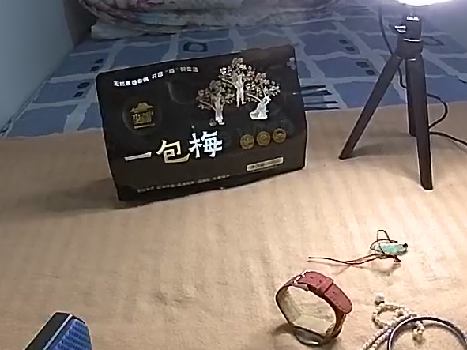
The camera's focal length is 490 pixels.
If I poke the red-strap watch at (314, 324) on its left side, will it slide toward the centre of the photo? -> no
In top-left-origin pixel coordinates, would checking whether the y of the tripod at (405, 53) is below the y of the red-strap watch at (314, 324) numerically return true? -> yes
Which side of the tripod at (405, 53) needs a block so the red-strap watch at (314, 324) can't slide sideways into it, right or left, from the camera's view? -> left
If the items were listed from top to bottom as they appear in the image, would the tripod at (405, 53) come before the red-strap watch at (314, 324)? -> yes
